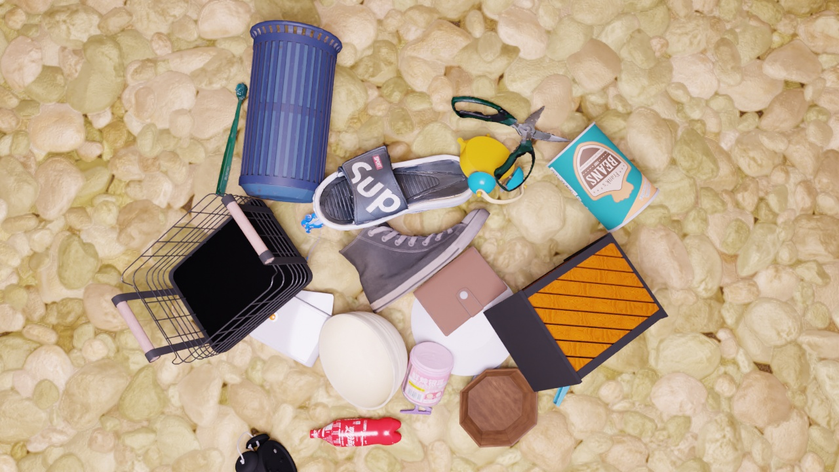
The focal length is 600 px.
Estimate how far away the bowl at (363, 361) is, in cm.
91.1
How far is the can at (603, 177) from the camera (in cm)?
93.6
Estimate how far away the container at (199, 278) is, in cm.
87.1
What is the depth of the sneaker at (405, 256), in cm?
93.5
